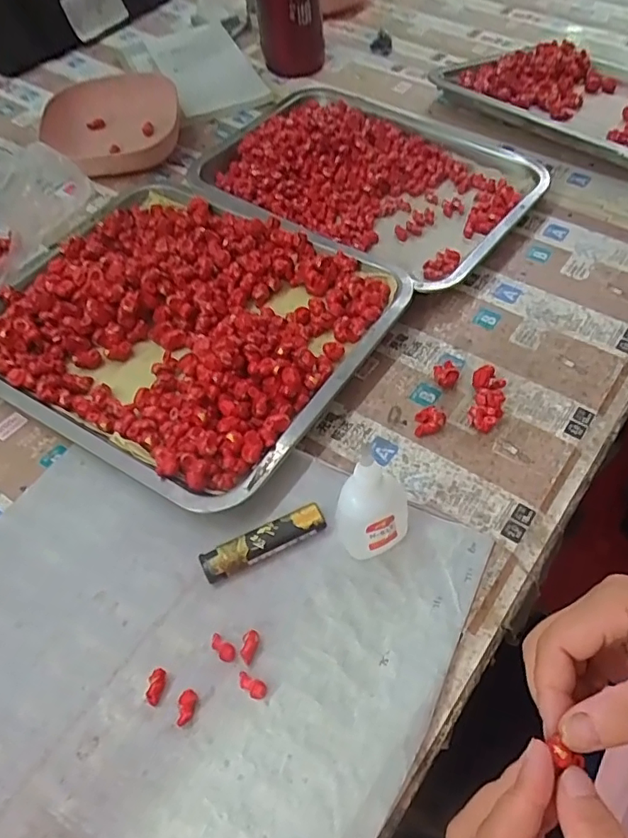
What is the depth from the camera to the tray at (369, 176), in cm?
53.1
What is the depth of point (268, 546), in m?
0.34
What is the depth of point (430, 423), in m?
0.39
